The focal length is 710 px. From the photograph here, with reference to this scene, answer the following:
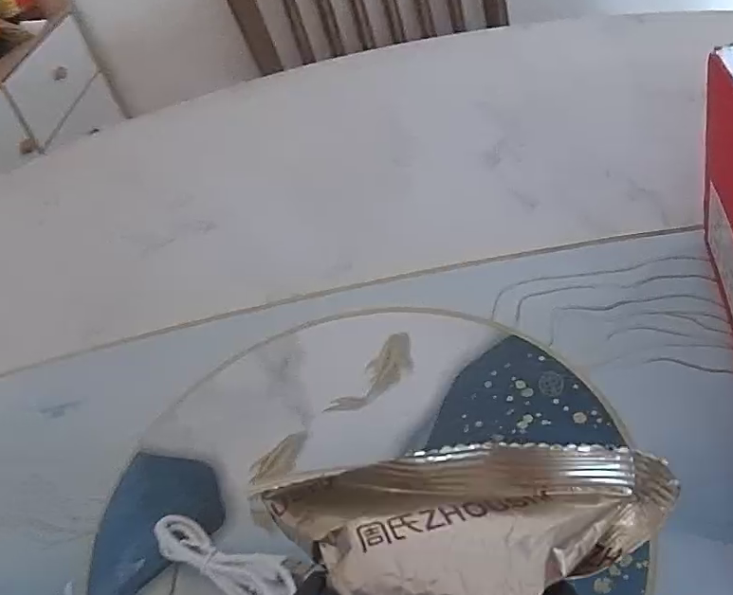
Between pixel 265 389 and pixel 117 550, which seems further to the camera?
pixel 265 389

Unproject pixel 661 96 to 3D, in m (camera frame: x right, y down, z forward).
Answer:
(0.194, -0.144, 0.439)

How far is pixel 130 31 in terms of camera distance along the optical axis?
1203 millimetres

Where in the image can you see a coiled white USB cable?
(216,566)

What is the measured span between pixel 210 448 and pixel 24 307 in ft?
0.787

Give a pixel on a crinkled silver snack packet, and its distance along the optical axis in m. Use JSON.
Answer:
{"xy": [453, 550], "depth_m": 0.123}

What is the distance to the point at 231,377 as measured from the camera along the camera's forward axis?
0.356 meters

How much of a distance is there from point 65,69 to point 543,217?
103.0 centimetres

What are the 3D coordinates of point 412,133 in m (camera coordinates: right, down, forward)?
(0.029, -0.113, 0.475)

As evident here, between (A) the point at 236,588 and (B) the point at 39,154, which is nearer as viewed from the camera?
(A) the point at 236,588

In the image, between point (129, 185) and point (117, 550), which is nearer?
point (117, 550)

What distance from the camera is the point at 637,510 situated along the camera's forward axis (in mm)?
123

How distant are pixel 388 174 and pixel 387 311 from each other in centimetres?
12.3

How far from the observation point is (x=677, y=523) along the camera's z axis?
234mm

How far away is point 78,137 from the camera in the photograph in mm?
1135

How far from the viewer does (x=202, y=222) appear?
0.470 metres

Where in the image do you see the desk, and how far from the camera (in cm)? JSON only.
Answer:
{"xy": [357, 173], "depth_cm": 45.7}

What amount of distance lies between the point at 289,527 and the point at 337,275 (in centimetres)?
26.1

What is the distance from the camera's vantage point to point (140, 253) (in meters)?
0.468

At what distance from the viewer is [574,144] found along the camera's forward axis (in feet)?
1.377
